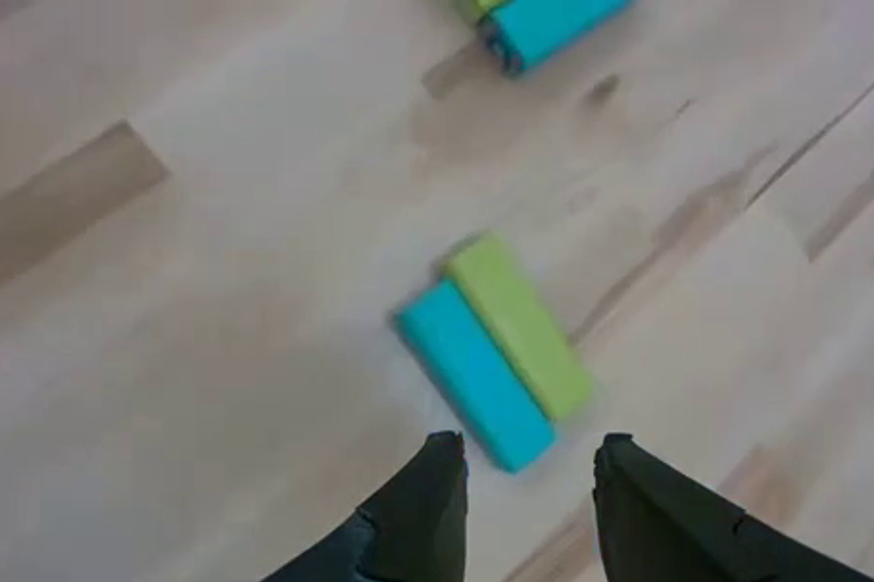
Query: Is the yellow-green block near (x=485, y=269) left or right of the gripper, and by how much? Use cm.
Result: Left: 0.7 cm
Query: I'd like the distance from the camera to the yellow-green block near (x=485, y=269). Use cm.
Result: ~23.6 cm
